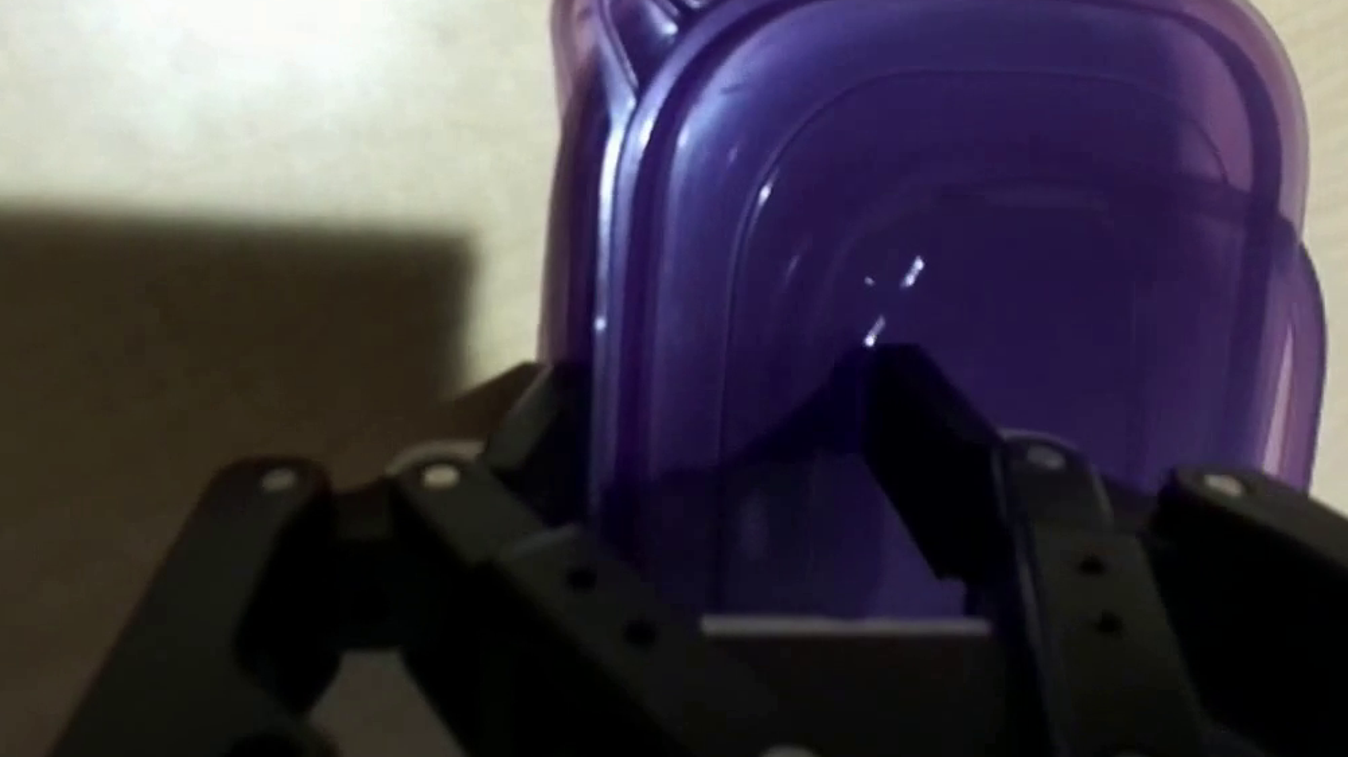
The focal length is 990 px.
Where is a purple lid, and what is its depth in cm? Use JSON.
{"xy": [937, 125], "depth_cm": 15.6}
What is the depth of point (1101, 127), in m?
0.161
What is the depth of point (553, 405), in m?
0.140
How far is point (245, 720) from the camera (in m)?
0.082
